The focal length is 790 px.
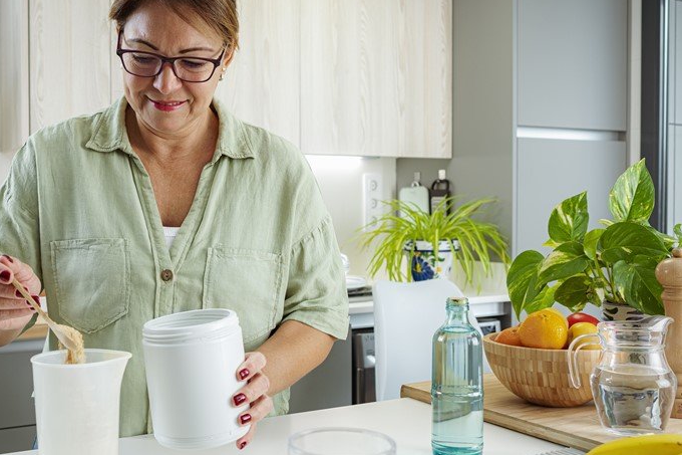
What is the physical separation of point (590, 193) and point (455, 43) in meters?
0.88

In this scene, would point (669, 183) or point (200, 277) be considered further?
point (669, 183)

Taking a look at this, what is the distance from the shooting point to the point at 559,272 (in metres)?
1.51

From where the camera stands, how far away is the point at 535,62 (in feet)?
11.1

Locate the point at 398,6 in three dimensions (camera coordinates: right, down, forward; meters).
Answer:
(0.24, -0.93, 3.40)

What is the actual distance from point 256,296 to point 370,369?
1459 mm

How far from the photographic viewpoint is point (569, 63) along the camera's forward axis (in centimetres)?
350

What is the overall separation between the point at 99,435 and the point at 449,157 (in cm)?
285

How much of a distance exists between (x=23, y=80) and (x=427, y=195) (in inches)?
72.3

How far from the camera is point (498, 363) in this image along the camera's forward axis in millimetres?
1426

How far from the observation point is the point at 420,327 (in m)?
2.14

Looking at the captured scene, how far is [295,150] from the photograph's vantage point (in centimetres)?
163

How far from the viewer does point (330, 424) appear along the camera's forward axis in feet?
4.43

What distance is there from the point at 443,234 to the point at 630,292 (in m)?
1.72

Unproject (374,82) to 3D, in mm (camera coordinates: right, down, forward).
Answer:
(135, -601, 3341)

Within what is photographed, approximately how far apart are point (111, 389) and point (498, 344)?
2.48 ft

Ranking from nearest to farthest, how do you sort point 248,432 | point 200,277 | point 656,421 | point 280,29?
point 248,432 < point 656,421 < point 200,277 < point 280,29

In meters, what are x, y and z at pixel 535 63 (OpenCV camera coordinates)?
(0.79, -0.68, 3.39)

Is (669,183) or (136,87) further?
(669,183)

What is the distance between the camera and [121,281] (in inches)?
55.9

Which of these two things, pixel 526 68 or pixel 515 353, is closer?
pixel 515 353

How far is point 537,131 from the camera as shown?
3.43 meters

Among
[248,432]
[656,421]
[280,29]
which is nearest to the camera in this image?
[248,432]
